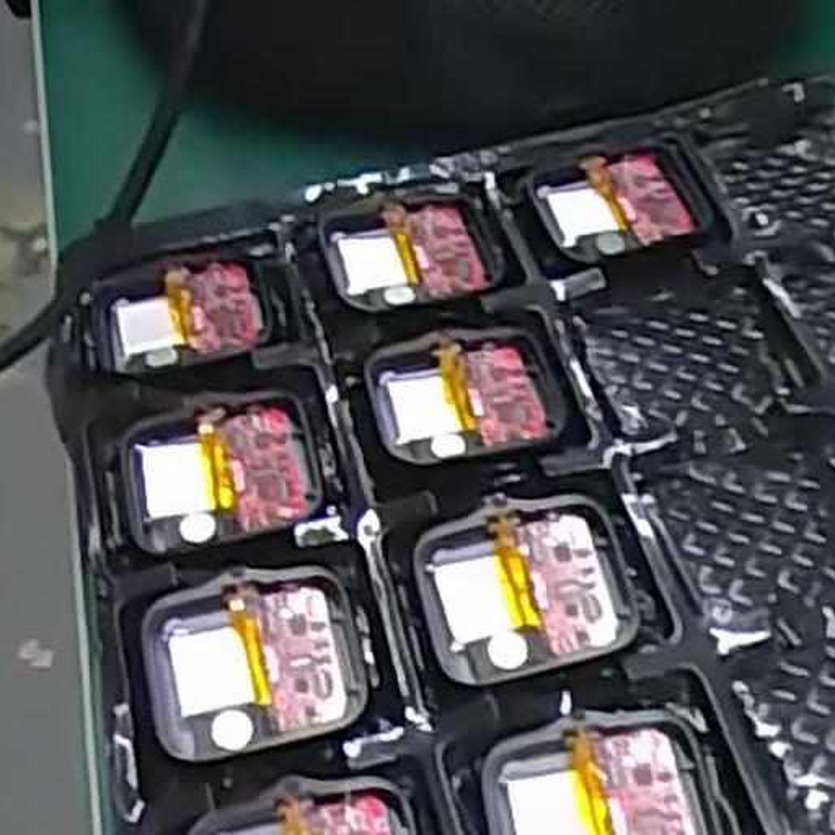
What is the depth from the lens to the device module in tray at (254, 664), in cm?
25.8
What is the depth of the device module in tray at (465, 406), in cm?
29.0
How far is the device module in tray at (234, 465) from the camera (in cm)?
28.3
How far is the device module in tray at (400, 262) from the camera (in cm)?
31.8
